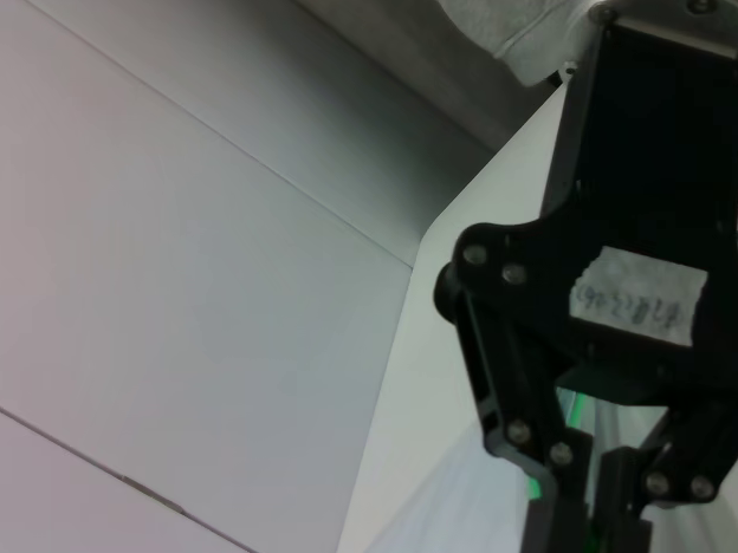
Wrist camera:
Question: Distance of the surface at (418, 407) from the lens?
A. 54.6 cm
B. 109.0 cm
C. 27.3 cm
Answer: A

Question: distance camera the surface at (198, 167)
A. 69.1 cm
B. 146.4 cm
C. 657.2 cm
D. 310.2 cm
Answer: A

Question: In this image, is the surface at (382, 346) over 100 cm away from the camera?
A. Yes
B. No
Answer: B

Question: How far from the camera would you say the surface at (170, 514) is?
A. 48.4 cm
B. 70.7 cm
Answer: A

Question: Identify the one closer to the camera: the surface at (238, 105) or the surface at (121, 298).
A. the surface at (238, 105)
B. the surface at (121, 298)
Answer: B

